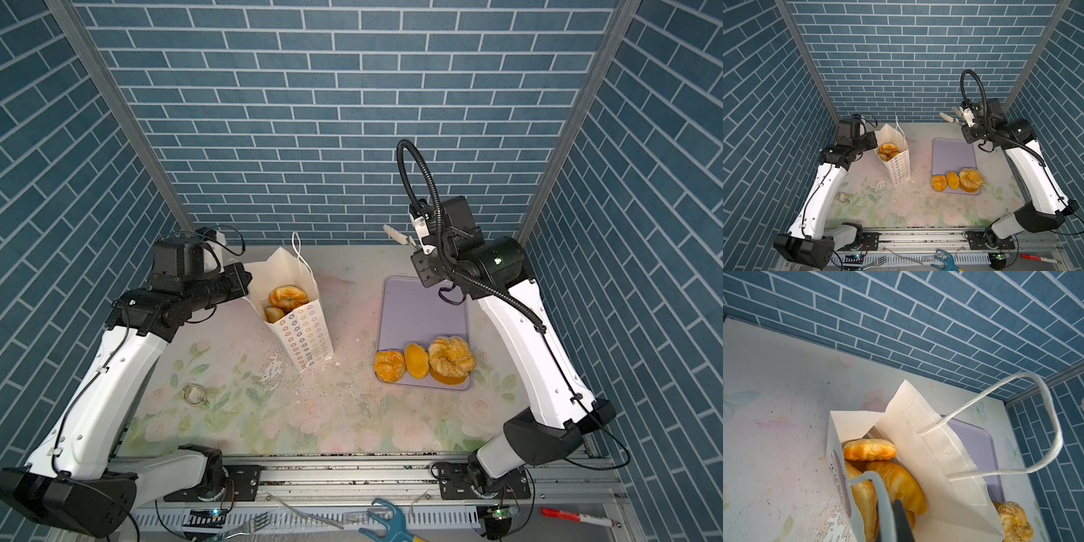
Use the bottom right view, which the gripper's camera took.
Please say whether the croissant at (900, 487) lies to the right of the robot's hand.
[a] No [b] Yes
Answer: b
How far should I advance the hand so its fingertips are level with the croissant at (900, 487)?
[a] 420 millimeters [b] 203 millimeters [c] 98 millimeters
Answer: c
